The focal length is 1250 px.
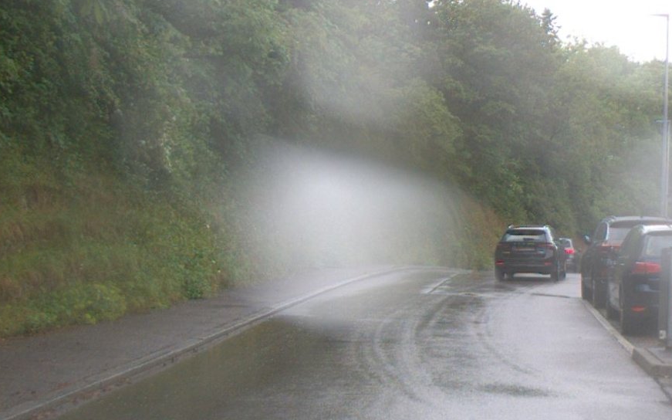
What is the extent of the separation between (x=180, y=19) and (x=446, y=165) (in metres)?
46.4

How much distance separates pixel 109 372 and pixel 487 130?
61.8 metres

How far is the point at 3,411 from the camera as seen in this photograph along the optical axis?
957 cm

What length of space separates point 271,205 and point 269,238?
6.55 feet

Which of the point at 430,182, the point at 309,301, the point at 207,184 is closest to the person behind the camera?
the point at 309,301

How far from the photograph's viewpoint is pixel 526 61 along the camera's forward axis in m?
72.5

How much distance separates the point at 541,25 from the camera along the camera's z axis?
73.2m

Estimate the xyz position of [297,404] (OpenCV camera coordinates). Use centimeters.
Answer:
(-32, 155, 1059)

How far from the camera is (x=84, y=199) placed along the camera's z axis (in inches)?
709

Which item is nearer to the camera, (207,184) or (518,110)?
(207,184)

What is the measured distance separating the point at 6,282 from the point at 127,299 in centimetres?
320

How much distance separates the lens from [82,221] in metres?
17.0

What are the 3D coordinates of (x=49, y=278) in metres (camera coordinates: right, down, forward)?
(-3.47, 0.80, 15.79)

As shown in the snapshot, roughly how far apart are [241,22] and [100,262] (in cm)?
903

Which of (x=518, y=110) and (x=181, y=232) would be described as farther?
(x=518, y=110)

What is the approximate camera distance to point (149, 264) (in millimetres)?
19046

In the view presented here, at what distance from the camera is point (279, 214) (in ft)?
100.0

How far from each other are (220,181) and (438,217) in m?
36.1

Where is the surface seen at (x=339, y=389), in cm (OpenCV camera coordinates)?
(4, 153, 1125)

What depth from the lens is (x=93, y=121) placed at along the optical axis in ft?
63.7

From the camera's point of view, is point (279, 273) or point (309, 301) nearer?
point (309, 301)

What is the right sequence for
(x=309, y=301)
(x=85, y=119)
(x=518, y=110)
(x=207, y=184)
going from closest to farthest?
(x=85, y=119) < (x=309, y=301) < (x=207, y=184) < (x=518, y=110)

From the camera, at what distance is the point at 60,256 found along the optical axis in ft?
53.2
